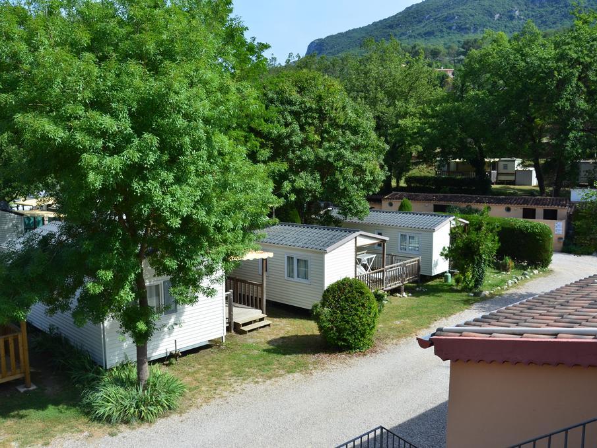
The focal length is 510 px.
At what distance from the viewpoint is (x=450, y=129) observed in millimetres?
41331

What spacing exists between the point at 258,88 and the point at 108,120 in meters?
19.1

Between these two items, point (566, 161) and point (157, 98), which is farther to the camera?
point (566, 161)

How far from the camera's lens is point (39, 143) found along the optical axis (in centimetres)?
864

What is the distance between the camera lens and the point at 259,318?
16867mm

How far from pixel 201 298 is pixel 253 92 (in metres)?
7.30

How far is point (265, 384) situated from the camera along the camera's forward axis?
41.1 feet

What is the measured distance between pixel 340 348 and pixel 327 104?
47.4ft

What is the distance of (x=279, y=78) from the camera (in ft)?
91.4

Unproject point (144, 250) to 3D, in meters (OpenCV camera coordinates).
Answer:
(-3.27, 0.57, 10.78)

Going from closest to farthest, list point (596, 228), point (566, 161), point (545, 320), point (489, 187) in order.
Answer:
1. point (545, 320)
2. point (596, 228)
3. point (566, 161)
4. point (489, 187)

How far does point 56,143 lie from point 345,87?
4125 cm

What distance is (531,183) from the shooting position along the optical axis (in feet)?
170

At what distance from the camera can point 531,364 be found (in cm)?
551

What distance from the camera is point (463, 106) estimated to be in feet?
136

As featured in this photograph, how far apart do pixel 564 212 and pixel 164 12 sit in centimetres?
3008

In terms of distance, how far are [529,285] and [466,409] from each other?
62.9 ft

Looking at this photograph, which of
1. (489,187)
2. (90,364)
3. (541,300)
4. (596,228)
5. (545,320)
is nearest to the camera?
(545,320)

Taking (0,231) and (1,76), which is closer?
(1,76)

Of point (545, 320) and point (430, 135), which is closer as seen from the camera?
point (545, 320)

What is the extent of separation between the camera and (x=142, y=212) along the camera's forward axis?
9247 millimetres

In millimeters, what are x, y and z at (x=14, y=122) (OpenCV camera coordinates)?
(-4911, -1755, 8788)

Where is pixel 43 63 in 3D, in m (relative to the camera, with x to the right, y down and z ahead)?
(-4.34, -2.74, 8.66)
